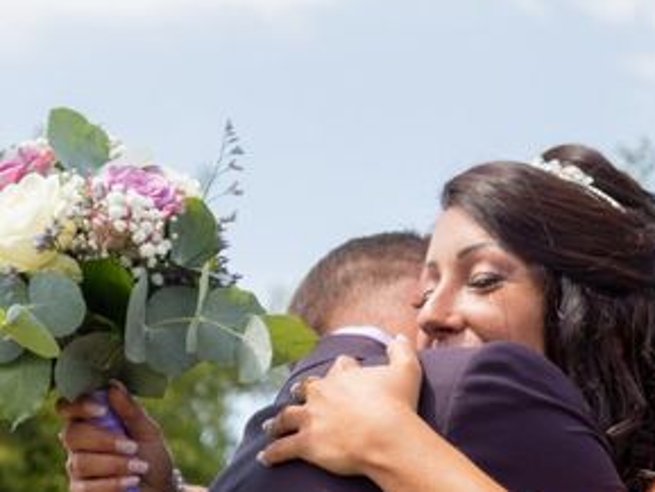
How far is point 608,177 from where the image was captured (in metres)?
4.26

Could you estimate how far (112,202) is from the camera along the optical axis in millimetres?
3717

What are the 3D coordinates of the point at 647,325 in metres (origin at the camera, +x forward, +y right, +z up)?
(4.01, 0.57, -0.14)

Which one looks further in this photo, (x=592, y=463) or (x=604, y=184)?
(x=604, y=184)

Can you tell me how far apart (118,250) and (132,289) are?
0.23 ft

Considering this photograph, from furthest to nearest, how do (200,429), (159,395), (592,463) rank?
(200,429)
(159,395)
(592,463)

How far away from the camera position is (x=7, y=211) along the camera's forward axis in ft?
12.2

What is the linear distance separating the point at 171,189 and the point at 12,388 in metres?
0.43

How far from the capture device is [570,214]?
13.1 ft

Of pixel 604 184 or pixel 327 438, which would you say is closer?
pixel 327 438

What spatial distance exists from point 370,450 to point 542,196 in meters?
0.86

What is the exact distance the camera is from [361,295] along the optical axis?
13.6 feet

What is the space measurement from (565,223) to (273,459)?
0.82 meters

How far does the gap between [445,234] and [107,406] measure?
67 centimetres

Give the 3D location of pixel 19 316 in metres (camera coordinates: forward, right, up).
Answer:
(3.64, -0.50, -0.12)

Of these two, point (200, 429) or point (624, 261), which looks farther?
point (200, 429)

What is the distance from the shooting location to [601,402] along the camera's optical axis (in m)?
3.88

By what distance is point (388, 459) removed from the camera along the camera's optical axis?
3.27m

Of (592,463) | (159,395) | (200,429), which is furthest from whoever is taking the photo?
(200,429)

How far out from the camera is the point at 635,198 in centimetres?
428

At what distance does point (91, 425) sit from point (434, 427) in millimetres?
722

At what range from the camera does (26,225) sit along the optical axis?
145 inches

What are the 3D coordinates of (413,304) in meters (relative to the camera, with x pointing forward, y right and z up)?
(4.06, 0.16, -0.11)
